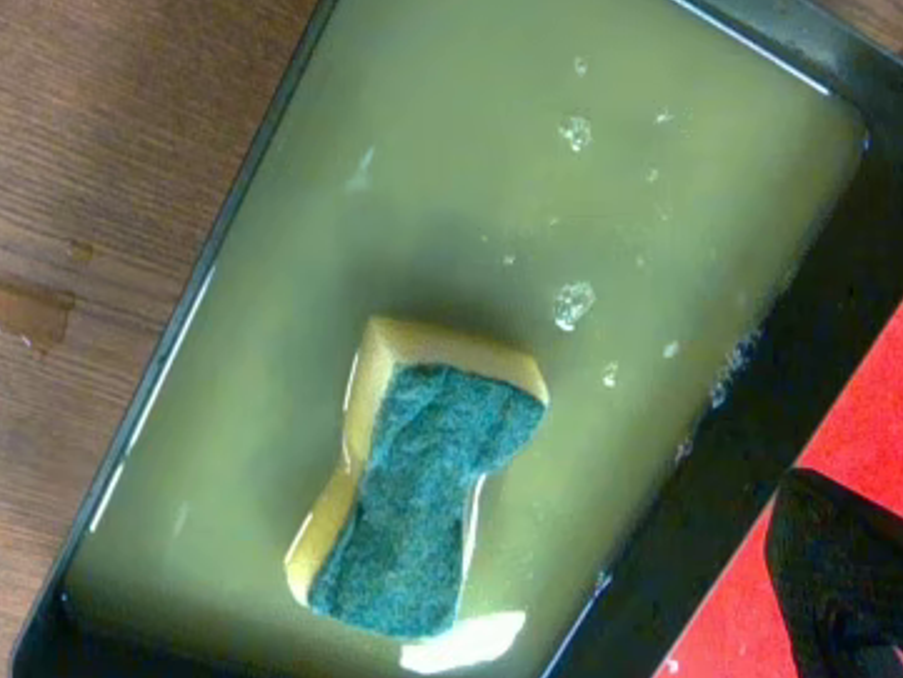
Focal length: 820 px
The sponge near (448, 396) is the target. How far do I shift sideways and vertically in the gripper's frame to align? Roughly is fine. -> Right 2 centimetres, down 7 centimetres
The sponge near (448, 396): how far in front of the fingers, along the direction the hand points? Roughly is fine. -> About 12 centimetres
